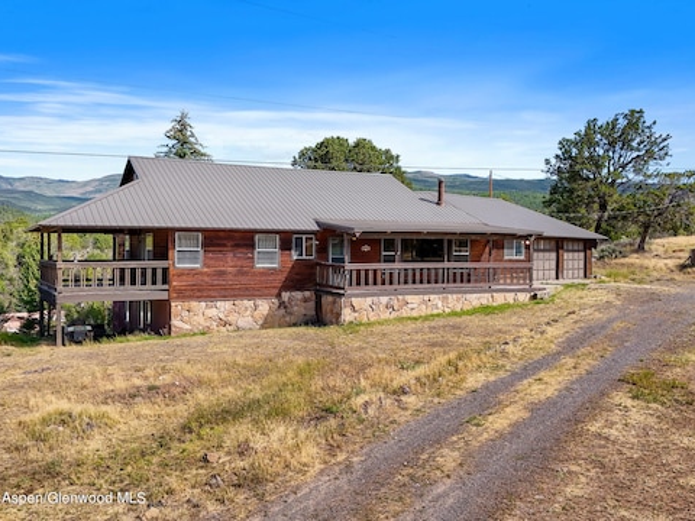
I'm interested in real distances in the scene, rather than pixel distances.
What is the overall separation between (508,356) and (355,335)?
6.04 metres

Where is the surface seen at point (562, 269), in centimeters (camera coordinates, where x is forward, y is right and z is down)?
(3343, 1206, 53)

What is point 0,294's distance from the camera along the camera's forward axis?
126 feet

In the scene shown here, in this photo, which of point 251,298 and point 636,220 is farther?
point 636,220

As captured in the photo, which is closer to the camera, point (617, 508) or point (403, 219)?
point (617, 508)

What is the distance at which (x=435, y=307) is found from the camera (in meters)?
24.0

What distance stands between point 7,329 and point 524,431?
22777 millimetres

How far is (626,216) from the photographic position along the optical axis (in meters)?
48.5

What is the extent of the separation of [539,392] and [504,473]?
154 inches

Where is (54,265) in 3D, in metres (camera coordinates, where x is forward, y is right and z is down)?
(20.03, -9.99, 0.17)

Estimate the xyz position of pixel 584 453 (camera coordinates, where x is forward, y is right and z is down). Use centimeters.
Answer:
(855, 339, 277)

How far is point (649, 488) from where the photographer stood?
753 centimetres

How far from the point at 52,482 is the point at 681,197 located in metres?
50.1

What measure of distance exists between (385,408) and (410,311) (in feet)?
42.3

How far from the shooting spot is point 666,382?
11.7 metres

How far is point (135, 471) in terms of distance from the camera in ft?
27.8

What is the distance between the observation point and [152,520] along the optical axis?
7.07 m

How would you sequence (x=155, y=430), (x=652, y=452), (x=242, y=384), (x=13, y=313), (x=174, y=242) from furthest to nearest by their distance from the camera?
1. (x=13, y=313)
2. (x=174, y=242)
3. (x=242, y=384)
4. (x=155, y=430)
5. (x=652, y=452)

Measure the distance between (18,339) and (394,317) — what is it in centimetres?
1368

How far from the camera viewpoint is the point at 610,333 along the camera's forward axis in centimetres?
1699

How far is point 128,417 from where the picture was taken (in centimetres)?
1090

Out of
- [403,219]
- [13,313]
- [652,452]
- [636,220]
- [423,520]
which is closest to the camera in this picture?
[423,520]

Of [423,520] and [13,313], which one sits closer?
[423,520]
